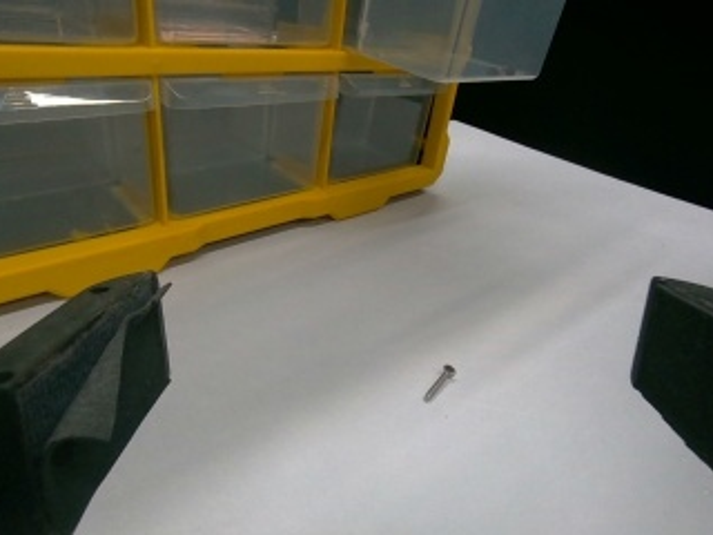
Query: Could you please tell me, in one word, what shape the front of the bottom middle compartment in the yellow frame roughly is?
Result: Rectangular
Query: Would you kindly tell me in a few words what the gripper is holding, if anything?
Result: Nothing, it's empty
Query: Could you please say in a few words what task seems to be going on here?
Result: Putting a screw into a drawer
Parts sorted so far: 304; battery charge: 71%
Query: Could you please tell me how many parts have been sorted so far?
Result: 304 parts
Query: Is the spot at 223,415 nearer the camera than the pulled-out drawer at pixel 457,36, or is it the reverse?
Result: The spot at 223,415 sits closer.
